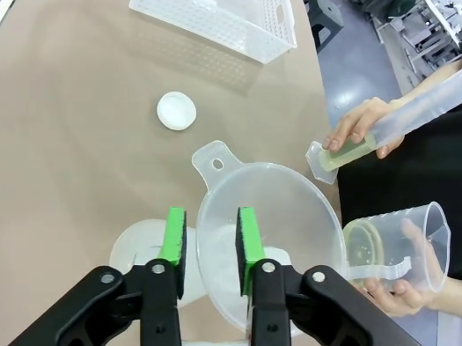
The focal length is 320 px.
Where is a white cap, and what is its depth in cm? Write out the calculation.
Pixel: (175, 107)
Edge pixels: (162, 97), (189, 124)
Size in pixels = sqrt((189 - 162)^2 + (124 - 97)^2) = 38 px
Actual size: about 5.2 cm
Depth = focal length * actual size / size in pixels = 320 * 5.2 / 38 = 43.8 cm
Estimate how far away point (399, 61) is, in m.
3.63
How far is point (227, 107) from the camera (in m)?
0.48
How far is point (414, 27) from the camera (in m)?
4.27
